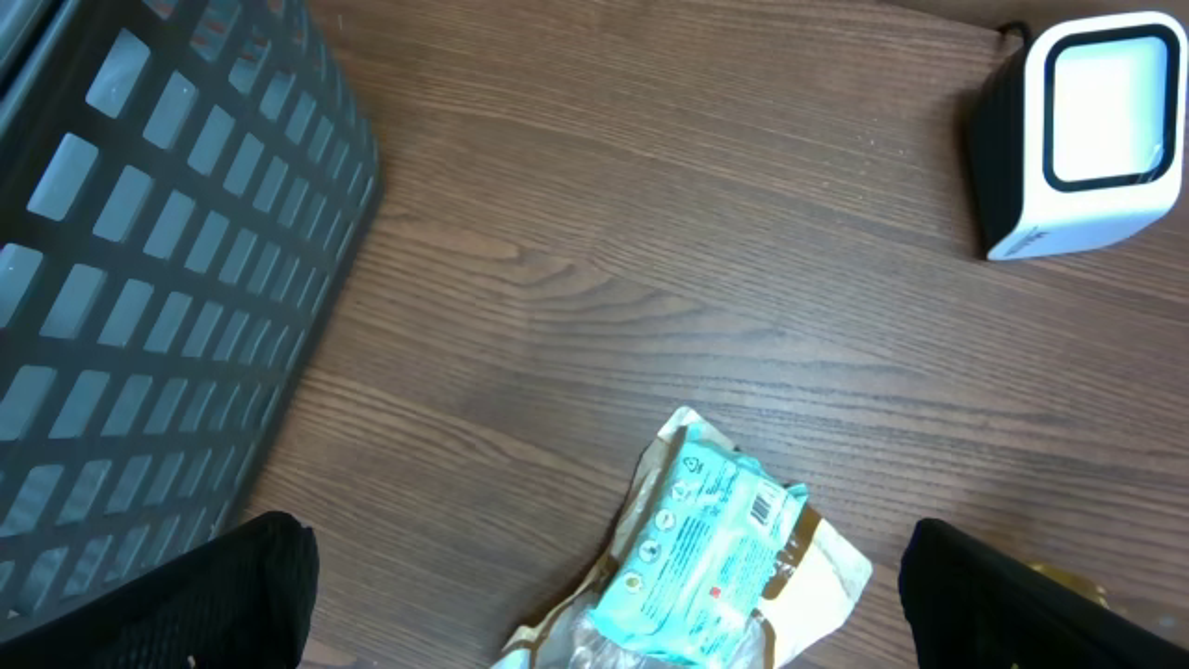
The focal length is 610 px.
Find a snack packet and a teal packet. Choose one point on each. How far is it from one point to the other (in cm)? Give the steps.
Snack packet: pixel (729, 577), depth ~ 33.2 cm
Teal packet: pixel (675, 606), depth ~ 32.9 cm
Difference in the image plane ~ 3.4 cm
Depth difference = 33.2 - 32.9 = 0.3 cm
Distance = sqrt(difference in the image plane**2 + depth difference**2) = sqrt(3.4**2 + 0.3**2) = 3.4 cm
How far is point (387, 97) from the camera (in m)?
0.438
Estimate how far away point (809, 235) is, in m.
0.409
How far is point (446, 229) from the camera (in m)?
0.420
